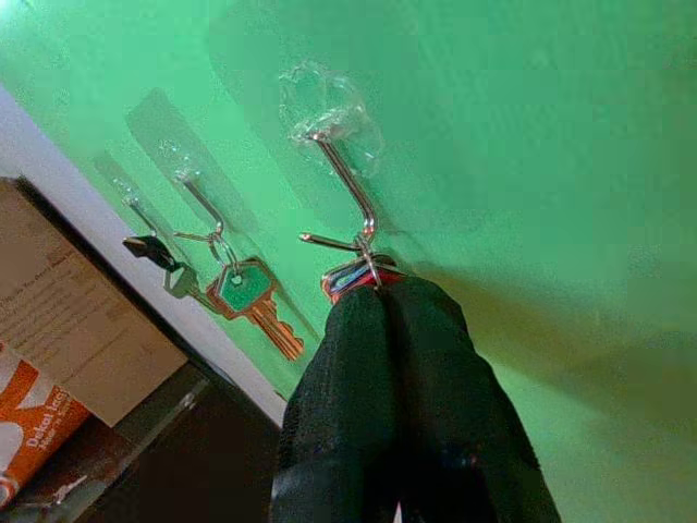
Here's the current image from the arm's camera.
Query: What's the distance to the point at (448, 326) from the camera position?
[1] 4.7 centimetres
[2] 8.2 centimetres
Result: 2
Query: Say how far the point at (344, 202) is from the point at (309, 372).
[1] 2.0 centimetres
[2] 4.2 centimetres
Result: 2
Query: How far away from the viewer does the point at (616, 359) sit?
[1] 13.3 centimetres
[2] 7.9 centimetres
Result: 2
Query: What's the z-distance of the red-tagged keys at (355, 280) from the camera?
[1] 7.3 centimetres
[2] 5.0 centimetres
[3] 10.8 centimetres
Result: 3
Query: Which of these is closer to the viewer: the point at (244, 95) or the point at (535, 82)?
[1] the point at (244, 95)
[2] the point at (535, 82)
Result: 2
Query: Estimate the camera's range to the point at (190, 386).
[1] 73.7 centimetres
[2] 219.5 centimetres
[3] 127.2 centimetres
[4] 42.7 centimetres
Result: 1
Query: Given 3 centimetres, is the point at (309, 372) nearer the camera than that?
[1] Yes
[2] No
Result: 2
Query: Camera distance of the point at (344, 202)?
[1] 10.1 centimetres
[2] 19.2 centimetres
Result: 1
